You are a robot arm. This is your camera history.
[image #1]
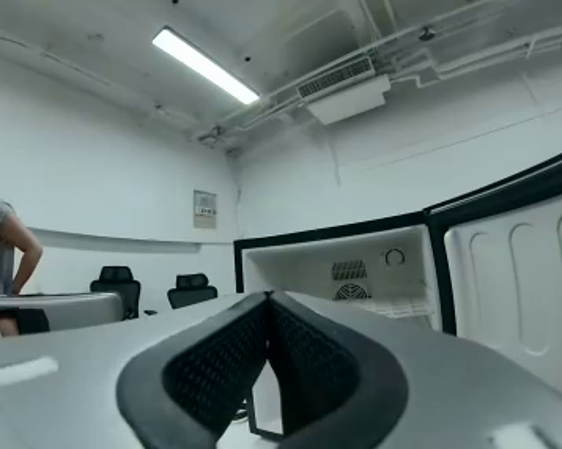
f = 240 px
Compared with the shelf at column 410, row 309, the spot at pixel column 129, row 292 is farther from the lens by 1.7 m.
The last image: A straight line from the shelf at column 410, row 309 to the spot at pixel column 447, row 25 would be 2.8 m long.
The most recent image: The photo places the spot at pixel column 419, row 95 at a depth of 2.3 m.
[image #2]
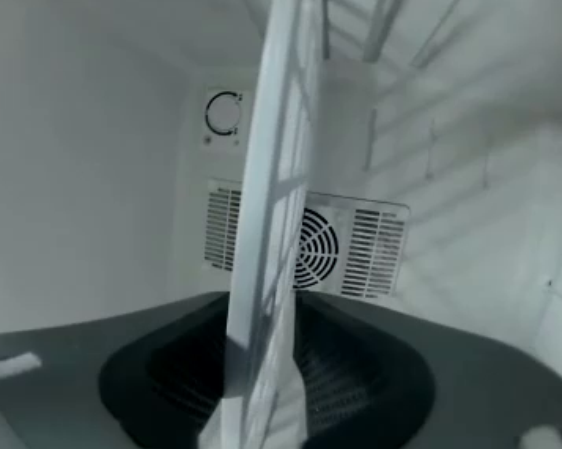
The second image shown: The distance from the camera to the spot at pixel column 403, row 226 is 0.2 m.
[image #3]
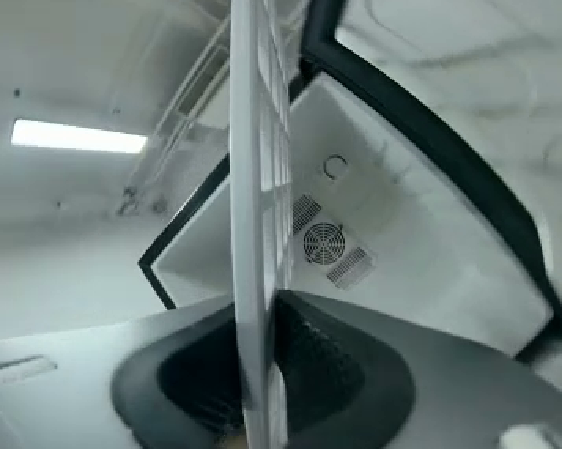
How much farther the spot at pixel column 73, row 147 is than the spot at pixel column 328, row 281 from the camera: 1.0 m.
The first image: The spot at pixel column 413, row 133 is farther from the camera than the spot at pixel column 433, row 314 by 2.0 m.
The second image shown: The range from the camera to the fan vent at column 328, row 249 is 0.2 m.
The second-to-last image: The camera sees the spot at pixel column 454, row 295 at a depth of 0.2 m.
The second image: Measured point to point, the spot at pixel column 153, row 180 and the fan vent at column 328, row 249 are 0.2 m apart.
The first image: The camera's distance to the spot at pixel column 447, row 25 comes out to 1.6 m.
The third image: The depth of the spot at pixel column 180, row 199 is 3.4 m.
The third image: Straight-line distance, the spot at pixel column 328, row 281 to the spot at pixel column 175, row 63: 2.7 m.
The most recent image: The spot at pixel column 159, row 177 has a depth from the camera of 3.1 m.
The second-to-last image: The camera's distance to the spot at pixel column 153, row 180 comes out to 0.2 m.
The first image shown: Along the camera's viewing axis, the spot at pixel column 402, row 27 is 1.9 m out.
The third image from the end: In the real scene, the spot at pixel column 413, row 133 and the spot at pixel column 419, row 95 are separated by 0.5 m, point to point.
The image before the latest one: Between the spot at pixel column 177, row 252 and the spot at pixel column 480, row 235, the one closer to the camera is the spot at pixel column 480, row 235.
